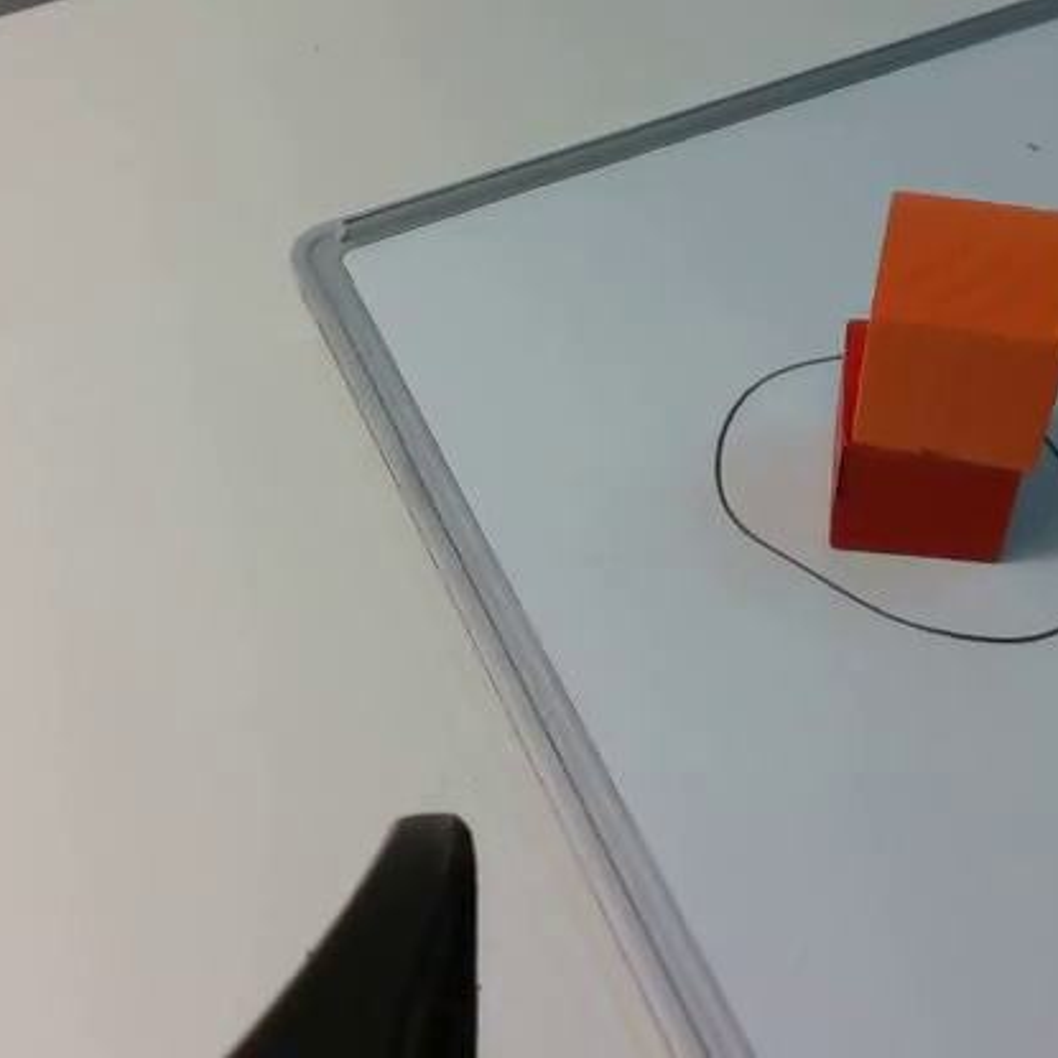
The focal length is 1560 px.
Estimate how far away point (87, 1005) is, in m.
0.399
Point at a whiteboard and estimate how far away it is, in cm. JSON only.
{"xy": [875, 840], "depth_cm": 41.1}
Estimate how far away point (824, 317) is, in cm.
54.0
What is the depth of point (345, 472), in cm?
51.3
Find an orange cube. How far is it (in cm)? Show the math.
Location: (977, 279)
Edge pixels: (949, 457), (990, 205)
Size in pixels = √((990 - 949)² + (457 - 205)²) = 255 px
Actual size ≈ 6.8 cm
Depth = focal length × actual size / size in pixels = 1560 × 6.8 / 255 = 41.6 cm
